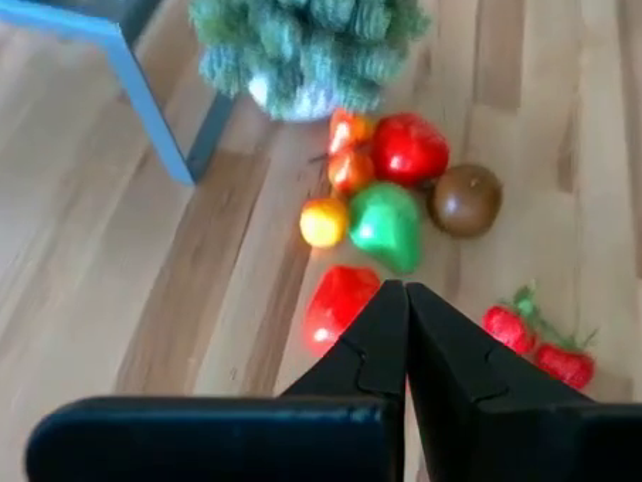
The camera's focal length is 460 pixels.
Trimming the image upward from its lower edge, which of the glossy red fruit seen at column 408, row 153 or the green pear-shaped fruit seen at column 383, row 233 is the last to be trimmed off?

the glossy red fruit

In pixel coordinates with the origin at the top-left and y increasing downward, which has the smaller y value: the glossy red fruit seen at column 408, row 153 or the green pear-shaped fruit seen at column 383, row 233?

the glossy red fruit

